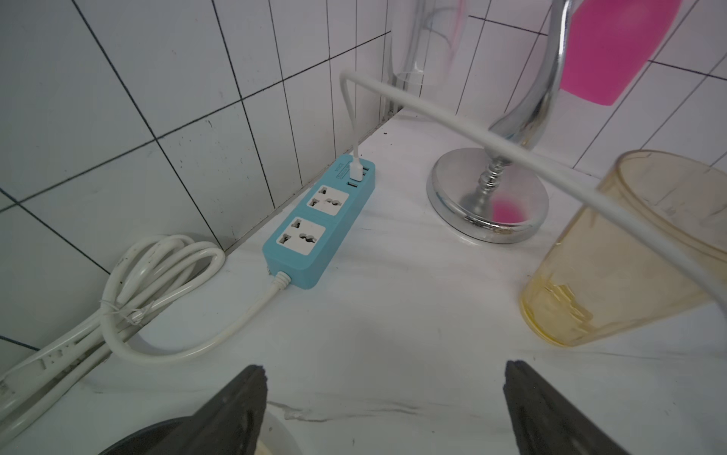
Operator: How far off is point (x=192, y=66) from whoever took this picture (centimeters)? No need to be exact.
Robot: About 23 centimeters.
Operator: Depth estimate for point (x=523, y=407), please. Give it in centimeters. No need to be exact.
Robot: About 8 centimeters.
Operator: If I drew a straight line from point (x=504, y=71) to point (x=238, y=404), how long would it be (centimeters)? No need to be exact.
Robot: About 44 centimeters.
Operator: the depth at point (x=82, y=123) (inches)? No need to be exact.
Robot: About 7 inches.
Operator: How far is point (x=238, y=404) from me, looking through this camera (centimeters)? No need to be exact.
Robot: About 8 centimeters.
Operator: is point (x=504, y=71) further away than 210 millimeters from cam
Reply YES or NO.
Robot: YES.
